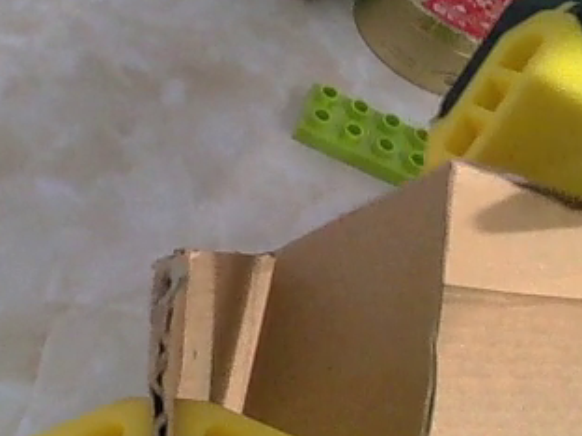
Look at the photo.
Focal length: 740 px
<question>How far off is point (77, 332) from whoever took this picture (cm)? Roughly is fine. Digits only.</question>
<answer>26</answer>
<question>Give me the direct distance from point (144, 47) to point (566, 423). Report lengths in cm. Roughly is fine. Digits only.</question>
<answer>25</answer>
<question>10 cm — is point (504, 125) closer than that to the camera? Write 1 for yes and 0 for no.</question>
<answer>0</answer>
<question>distance camera point (566, 423)
Report lengths in cm. Roughly is fine. Digits only.</question>
<answer>15</answer>
<question>Which is closer: point (53, 138), point (387, 105)?</question>
<answer>point (53, 138)</answer>
<question>Does point (116, 116) fall at a range of less than 55 cm from the camera? Write 1 for yes and 0 for no.</question>
<answer>1</answer>
<question>Range to point (144, 47) (cm)? Roughly is fine. Digits only.</question>
<answer>34</answer>
<question>What is the direct line distance between point (504, 125) and point (116, 116) (cm)? Roughly is fine. Digits only.</question>
<answer>19</answer>
